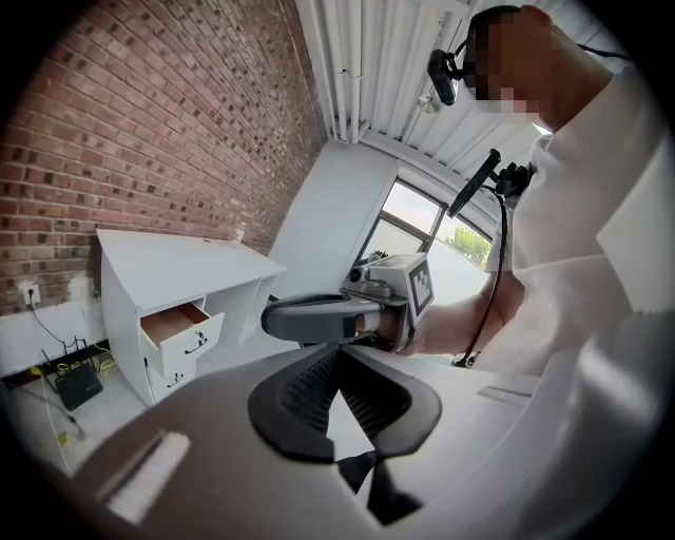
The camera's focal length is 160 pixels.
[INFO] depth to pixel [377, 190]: 2.08 meters.
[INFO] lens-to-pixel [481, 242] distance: 2.28 meters.
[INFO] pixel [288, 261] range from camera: 2.21 meters.
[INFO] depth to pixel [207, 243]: 0.95 meters.
